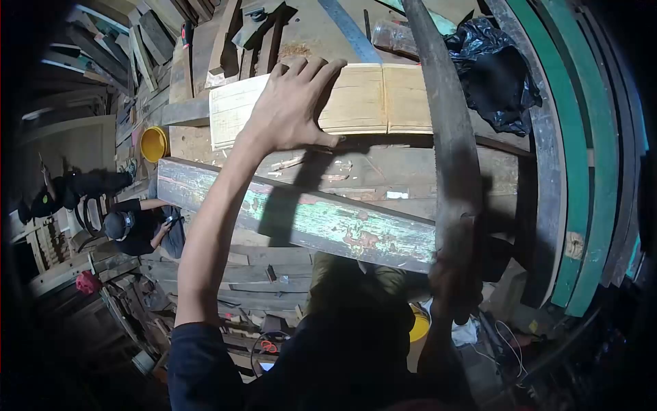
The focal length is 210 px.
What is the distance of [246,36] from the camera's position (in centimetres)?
30.1

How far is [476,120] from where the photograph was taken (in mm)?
277

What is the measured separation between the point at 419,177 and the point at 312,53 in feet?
1.15

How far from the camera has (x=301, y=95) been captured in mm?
229

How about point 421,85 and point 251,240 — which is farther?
point 251,240

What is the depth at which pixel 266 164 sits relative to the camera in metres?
0.43

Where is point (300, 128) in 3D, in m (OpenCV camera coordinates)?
(-0.042, -0.095, 0.253)

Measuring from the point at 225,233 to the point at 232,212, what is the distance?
30mm

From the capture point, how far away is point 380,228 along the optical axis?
0.39m

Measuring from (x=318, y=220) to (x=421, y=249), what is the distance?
0.22 metres

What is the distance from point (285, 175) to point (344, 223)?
6.33 inches

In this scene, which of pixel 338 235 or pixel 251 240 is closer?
pixel 338 235

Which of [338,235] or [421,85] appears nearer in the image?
[421,85]

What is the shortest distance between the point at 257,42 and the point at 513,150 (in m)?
0.56

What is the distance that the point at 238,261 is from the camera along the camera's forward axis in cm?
144.9

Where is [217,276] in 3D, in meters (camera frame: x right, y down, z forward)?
(-0.161, 0.101, 0.248)

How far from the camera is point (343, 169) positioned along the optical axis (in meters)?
0.42

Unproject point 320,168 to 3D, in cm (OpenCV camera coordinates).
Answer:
(-2.6, -7.1, 42.5)

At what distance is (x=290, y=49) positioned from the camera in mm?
357

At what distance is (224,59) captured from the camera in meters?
0.34

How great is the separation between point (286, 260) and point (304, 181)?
1.11m
